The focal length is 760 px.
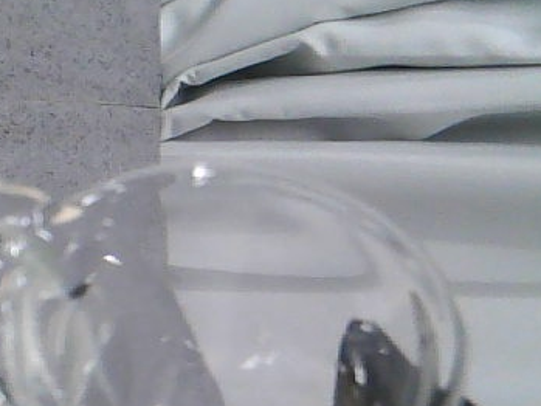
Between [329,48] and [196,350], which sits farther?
[329,48]

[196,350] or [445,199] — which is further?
[445,199]

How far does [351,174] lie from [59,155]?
0.218 m

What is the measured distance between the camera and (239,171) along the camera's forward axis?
0.598 metres

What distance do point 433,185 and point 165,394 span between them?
488 millimetres

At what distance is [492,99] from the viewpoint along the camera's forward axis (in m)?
0.536

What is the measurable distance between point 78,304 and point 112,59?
47.3 cm

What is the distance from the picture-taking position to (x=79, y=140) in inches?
20.26

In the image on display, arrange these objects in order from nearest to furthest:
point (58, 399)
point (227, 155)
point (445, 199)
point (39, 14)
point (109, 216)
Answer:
point (58, 399) < point (109, 216) < point (39, 14) < point (445, 199) < point (227, 155)

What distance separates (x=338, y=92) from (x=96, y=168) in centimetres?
18.7

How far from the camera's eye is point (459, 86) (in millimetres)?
541

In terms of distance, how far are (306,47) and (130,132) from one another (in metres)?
0.149

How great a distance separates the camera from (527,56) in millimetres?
527

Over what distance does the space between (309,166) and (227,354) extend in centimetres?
47.8

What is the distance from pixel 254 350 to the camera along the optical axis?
0.115 metres

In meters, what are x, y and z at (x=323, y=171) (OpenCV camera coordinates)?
(0.040, -0.024, 0.584)

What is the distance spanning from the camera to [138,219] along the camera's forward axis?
0.127 meters

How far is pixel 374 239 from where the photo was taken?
35.3 cm

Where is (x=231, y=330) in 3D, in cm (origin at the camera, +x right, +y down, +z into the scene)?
(-0.6, 2.0, 11.8)

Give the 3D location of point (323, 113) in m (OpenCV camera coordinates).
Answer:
(0.040, -0.067, 0.573)

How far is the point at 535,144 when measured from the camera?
561 mm

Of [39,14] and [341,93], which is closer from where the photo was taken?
[39,14]

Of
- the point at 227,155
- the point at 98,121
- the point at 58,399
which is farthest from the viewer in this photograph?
the point at 227,155
